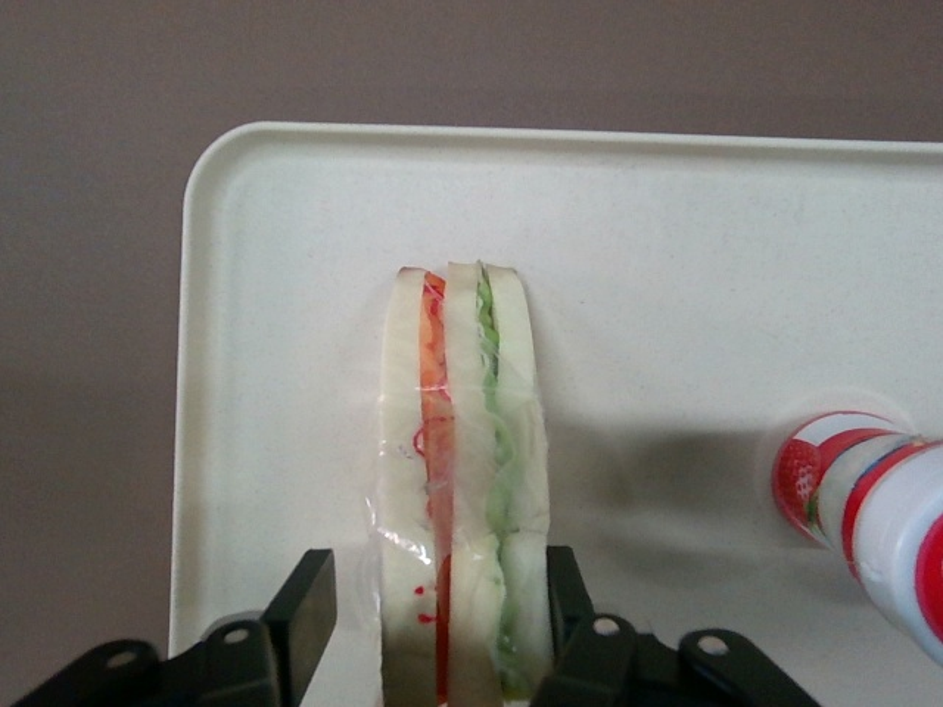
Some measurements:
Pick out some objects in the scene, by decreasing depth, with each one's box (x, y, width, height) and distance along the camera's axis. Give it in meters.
1. white tray: [171, 124, 772, 583], 0.210 m
2. red and white bottle: [772, 412, 171, 252], 0.157 m
3. wrapped sandwich: [377, 264, 174, 443], 0.132 m

